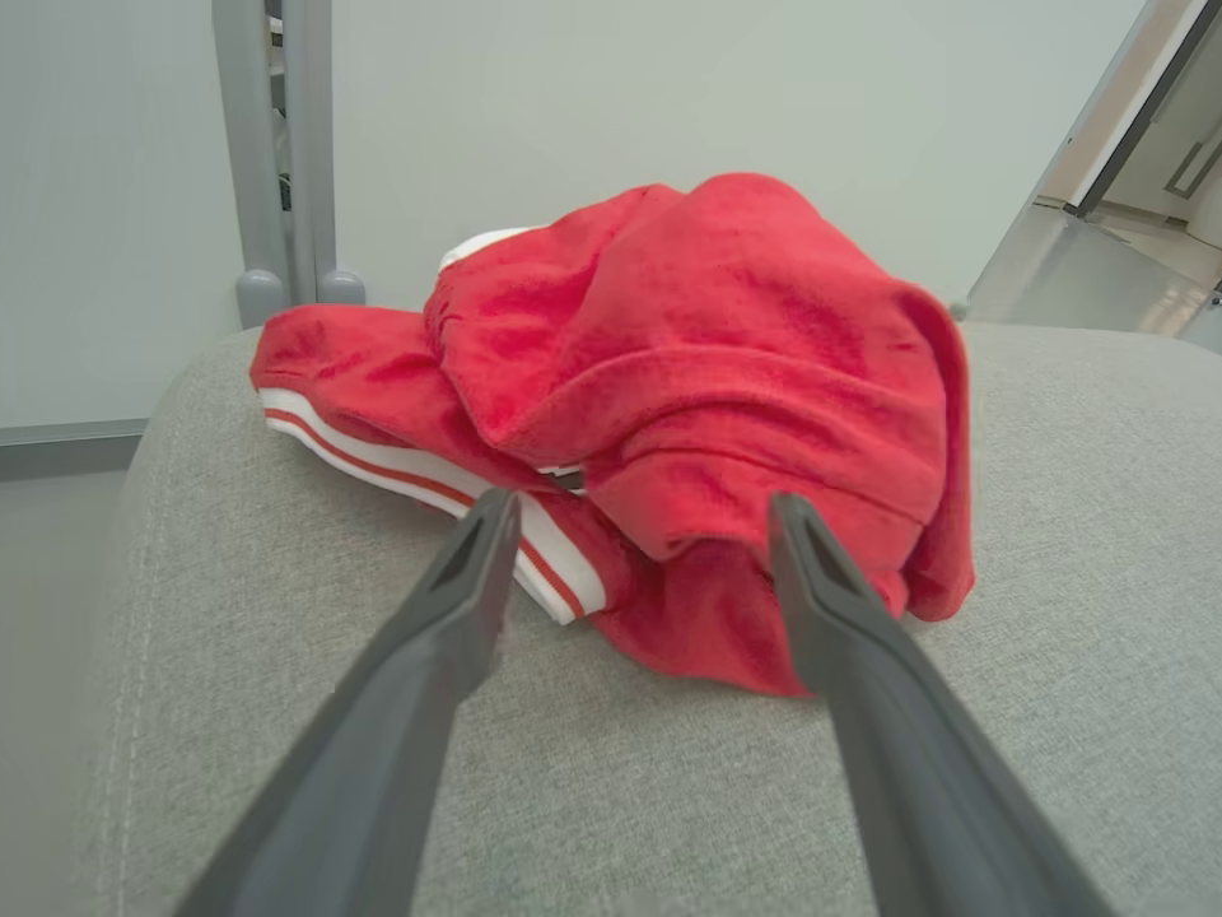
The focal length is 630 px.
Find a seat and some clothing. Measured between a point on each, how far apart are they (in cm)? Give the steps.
Seat: at (1078, 638), depth ≈ 23.8 cm
Clothing: at (698, 345), depth ≈ 12.3 cm
Gap across the image ≈ 18.7 cm
Depth gap = 23.8 - 12.3 = 11.5 cm
Total distance = √(gap across the image² + depth gap²) = √(18.7² + 11.5²) = 22.0 cm
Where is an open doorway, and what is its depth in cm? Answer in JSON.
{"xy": [1193, 166], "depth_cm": 318.7}
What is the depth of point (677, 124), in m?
0.59
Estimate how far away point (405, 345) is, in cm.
18.3
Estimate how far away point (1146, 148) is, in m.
2.98
